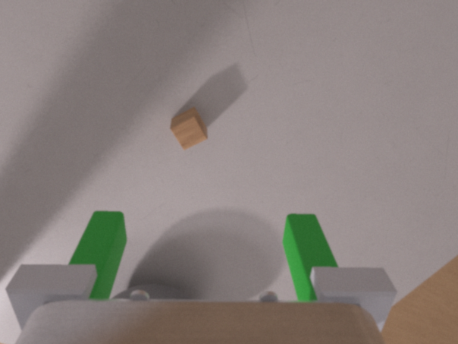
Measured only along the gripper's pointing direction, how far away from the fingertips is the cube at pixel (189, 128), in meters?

Roughly 0.191 meters ahead of the tips.

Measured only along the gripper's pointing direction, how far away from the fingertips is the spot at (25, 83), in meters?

Roughly 0.211 meters ahead of the tips.

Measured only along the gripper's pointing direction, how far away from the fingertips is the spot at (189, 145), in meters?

Roughly 0.191 meters ahead of the tips.

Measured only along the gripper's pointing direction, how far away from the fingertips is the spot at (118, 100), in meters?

Roughly 0.214 meters ahead of the tips.

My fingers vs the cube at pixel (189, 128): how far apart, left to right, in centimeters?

1.8 centimeters left or so.

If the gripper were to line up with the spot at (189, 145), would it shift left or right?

Left, as far as I can tell.

